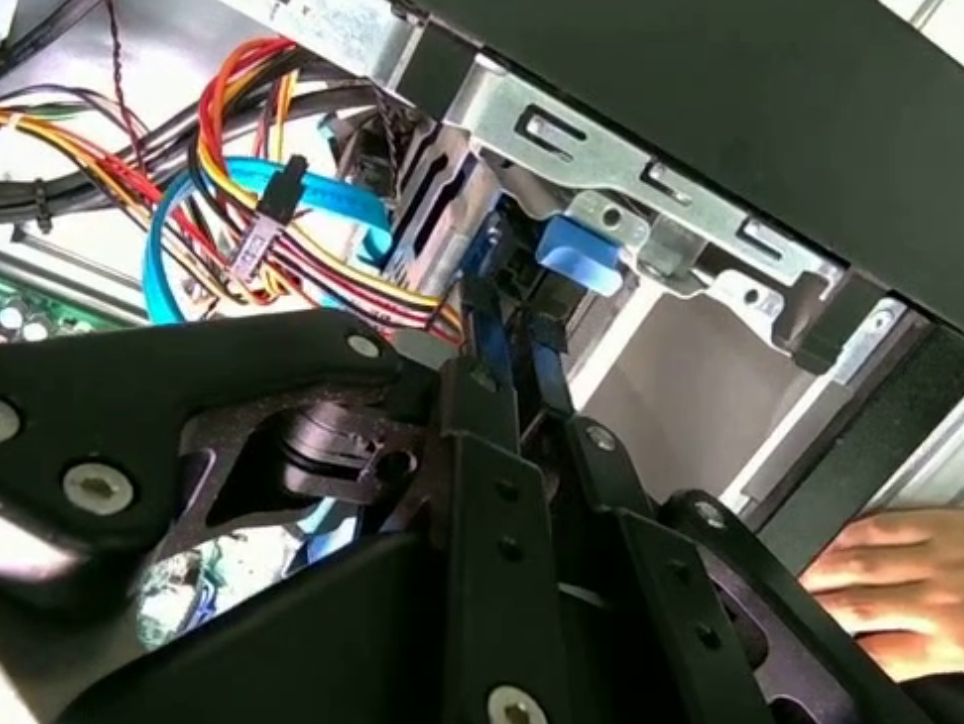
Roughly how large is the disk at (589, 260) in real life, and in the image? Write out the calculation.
Physical size ≈ 1.8 cm
Opposite edges: (541, 234), (621, 278)
Size in the image = √((621 − 541)² + (278 − 234)²) = 91 px
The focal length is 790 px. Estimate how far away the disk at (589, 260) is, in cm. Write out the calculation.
Depth = focal length × physical size ÷ size in the image = 790 × 1.8 ÷ 91 = 15.6 cm
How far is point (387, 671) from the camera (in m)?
0.07
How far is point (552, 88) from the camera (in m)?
0.13
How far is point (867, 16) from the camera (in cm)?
12.4
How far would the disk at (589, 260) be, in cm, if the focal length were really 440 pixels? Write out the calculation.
Depth = focal length × physical size ÷ size in the image = 440 × 1.8 ÷ 91 = 8.7 cm
